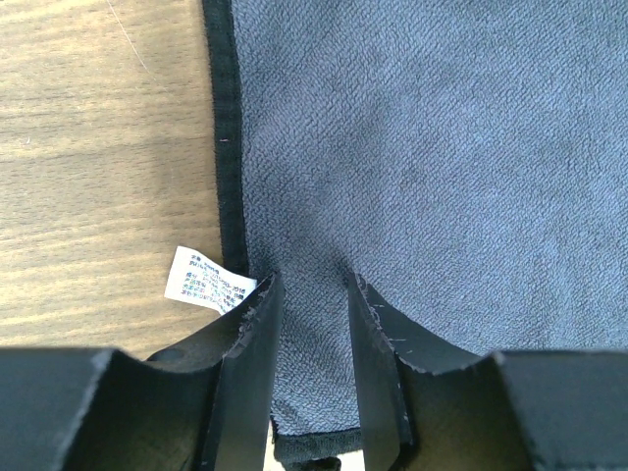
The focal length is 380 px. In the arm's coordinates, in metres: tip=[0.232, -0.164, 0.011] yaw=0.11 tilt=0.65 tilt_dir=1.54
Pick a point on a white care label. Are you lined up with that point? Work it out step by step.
White care label: pixel (199, 282)
Where the gripper would land if it went straight down: (309, 278)
Error right in the image ≈ -0.043 m
Error up in the image ≈ -0.001 m
Image right, in the arm's axes = (cos(yaw), sin(yaw)) = (cos(0.11), sin(0.11)) = (0.994, 0.110)
Image up, in the arm's axes = (-sin(yaw), cos(yaw)) = (-0.110, 0.994)
Move = error right × image right + error up × image up = -0.043 × (0.994, 0.110) + (-0.001) × (-0.110, 0.994) = (-0.043, -0.006) m
Goal = tip + move = (0.232, -0.164) + (-0.043, -0.006) = (0.189, -0.170) m
Distance to move = √((-0.043)² + (-0.006)²) = 0.043 m
Lined up (within 0.02 m)? 0.043 ≥ 0.02, so no
